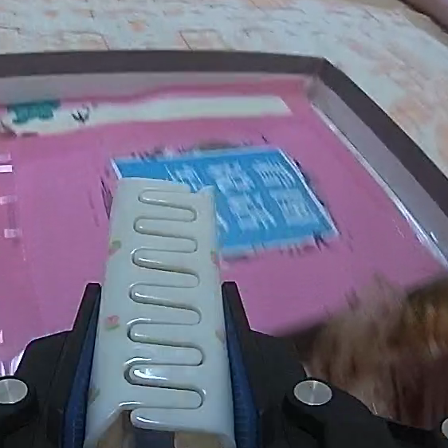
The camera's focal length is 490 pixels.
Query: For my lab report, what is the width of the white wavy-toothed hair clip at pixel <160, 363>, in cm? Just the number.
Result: 2.5
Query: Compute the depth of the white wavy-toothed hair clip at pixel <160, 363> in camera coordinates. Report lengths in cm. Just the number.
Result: 8.7
